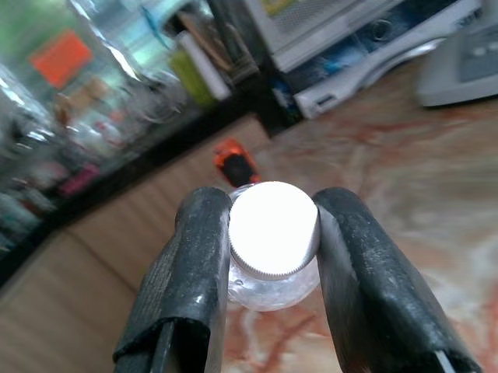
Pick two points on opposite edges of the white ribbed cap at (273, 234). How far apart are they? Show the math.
Actual size ≈ 2.9 cm
Endpoints: (273, 182), (273, 278)
Size in the image = 278 - 182 = 96 px
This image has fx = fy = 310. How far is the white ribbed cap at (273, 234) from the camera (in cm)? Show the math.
Depth = focal length * actual size / size in the image = 310 * 2.9 / 96 = 9.4 cm
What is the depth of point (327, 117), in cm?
72.7
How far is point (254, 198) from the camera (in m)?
0.094
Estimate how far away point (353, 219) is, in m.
0.078
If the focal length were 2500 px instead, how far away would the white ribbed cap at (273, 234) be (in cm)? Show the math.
Depth = focal length * actual size / size in the image = 2500 * 2.9 / 96 = 75.5 cm
